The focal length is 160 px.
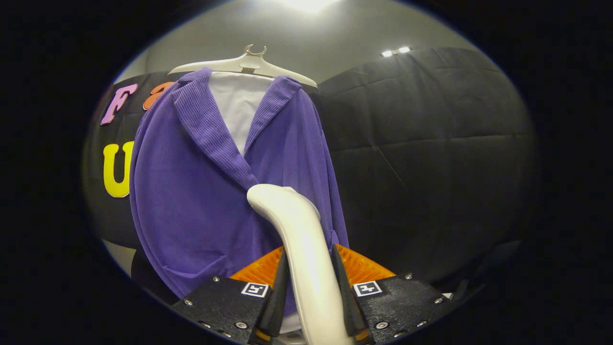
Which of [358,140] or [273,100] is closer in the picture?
[273,100]

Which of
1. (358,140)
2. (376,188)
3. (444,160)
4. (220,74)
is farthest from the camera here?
(358,140)

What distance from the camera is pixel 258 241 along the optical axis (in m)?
0.193

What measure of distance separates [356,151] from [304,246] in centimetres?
65.9

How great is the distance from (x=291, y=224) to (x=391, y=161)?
0.577m

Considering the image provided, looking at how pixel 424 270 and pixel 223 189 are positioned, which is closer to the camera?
pixel 223 189

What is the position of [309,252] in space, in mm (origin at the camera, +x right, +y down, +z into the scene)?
(-1, 66, 110)

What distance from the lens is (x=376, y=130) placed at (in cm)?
62.4

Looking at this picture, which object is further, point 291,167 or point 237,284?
point 291,167

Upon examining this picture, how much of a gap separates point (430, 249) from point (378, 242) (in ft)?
0.811

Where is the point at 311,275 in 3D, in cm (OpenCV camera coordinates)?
(0.0, 8.0, 9.3)

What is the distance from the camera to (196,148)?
0.170 meters

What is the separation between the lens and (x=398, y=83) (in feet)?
1.685

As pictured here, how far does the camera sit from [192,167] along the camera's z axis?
0.557 ft

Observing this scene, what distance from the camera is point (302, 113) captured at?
26.7cm

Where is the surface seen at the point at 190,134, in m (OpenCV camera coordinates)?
(-0.154, -0.064, 0.149)

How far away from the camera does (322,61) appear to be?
5.292 ft

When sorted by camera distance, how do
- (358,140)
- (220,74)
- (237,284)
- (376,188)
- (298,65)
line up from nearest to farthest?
(237,284), (220,74), (376,188), (358,140), (298,65)

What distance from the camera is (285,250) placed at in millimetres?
124

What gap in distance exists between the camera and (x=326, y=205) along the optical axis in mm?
279

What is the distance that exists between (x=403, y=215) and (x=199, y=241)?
0.645m

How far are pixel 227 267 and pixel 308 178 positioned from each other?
215 millimetres

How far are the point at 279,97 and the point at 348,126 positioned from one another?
1.871ft
